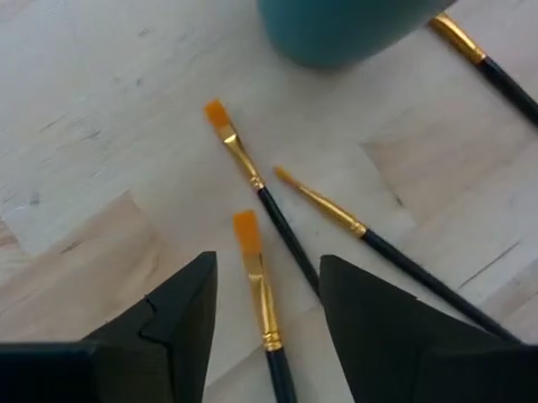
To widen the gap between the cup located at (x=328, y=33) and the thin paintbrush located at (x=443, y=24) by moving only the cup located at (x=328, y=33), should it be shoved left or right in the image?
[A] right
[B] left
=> [B] left
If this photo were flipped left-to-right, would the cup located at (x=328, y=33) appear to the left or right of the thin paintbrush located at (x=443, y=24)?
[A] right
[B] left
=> [A] right
